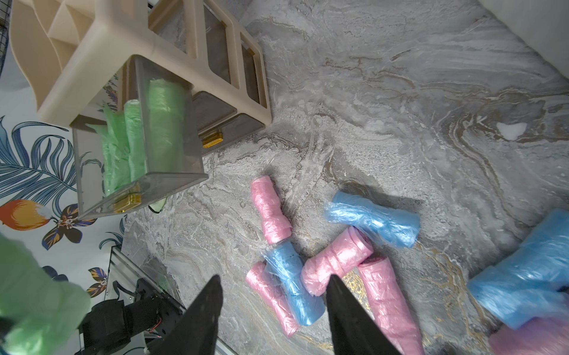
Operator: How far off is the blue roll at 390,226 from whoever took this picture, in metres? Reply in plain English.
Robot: From the lens, the blue roll at 390,226 is about 0.226 m away.
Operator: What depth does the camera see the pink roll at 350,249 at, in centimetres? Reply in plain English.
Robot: The estimated depth of the pink roll at 350,249 from the camera is 24.3 cm.
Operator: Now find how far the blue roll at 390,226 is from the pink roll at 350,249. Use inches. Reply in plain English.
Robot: Measured point to point, the pink roll at 350,249 and the blue roll at 390,226 are 2.1 in apart.
